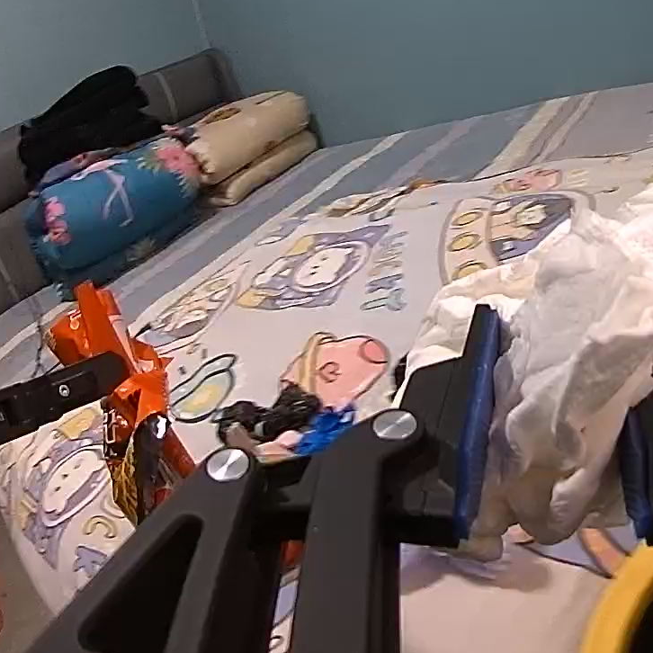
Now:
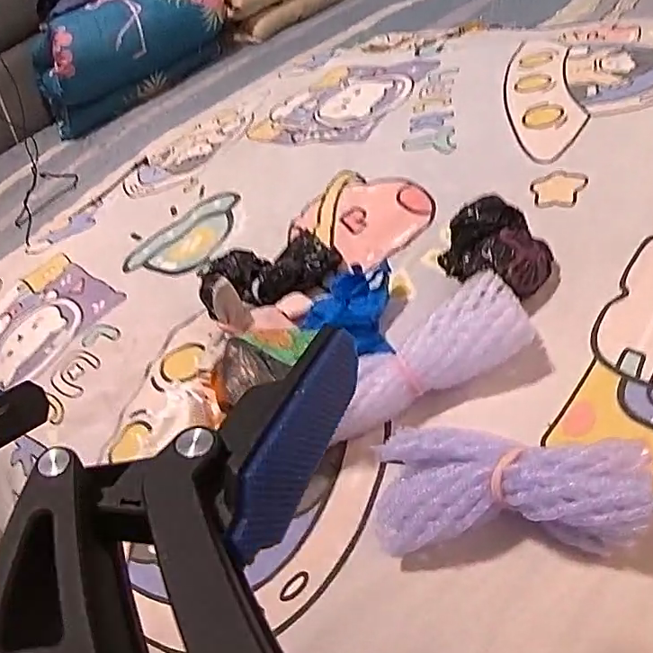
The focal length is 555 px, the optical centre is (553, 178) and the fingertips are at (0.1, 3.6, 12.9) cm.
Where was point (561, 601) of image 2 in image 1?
[468, 610]
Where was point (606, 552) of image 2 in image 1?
[495, 577]
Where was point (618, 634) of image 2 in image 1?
[506, 631]
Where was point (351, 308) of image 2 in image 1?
[329, 437]
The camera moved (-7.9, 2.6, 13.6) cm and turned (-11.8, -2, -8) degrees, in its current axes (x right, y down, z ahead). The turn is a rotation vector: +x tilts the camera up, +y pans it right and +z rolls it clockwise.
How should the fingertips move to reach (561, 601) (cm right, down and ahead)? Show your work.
Match in image 1: (468, 610)
Lens distortion: too large to triangulate
Depth by eye ~ 17.9 cm
Right of the camera ~ 0.3 cm
Down from the camera ~ 17.4 cm
Offset = (right, down, depth) - fingertips = (0.3, 17.4, 17.9) - (0.1, 3.6, 12.9) = (0.2, 13.8, 5.0) cm
Between the fingers? no
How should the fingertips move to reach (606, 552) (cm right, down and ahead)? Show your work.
Match in image 1: (495, 577)
Lens distortion: too large to triangulate
Depth by eye ~ 18.9 cm
Right of the camera ~ 2.2 cm
Down from the camera ~ 15.4 cm
Offset = (right, down, depth) - fingertips = (2.2, 15.4, 18.9) - (0.1, 3.6, 12.9) = (2.1, 11.8, 6.0) cm
Between the fingers? no
